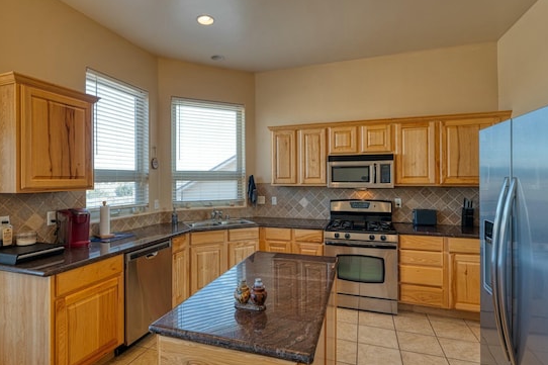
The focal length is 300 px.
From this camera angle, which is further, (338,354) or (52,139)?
(338,354)

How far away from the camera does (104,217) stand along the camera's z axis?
282 centimetres

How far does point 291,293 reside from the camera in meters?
1.49

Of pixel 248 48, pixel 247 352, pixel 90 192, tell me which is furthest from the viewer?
pixel 248 48

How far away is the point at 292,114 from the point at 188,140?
4.99ft

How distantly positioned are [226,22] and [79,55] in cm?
144

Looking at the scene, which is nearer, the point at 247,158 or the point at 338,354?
the point at 338,354

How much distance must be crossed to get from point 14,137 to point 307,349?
7.54ft

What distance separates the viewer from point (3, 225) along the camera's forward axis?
2.12 metres

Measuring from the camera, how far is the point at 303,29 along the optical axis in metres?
3.21

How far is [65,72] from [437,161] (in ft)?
12.7

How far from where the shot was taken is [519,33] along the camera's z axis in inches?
123

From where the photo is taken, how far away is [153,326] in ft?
3.72

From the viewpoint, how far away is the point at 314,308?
1.32 m

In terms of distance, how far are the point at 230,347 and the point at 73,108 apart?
230 cm

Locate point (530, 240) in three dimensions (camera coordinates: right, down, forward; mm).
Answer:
(1037, 233, 1277)

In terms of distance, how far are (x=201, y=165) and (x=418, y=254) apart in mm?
2856

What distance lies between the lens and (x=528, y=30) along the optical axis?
2.96m

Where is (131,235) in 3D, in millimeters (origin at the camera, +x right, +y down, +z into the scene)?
(-1444, 532, 3025)

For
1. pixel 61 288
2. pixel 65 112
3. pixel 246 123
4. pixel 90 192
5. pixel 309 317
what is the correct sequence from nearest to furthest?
1. pixel 309 317
2. pixel 61 288
3. pixel 65 112
4. pixel 90 192
5. pixel 246 123

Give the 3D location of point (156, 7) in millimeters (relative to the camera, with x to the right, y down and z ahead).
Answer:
(-1072, -1588, 2701)

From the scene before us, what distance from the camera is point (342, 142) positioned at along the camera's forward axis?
384cm
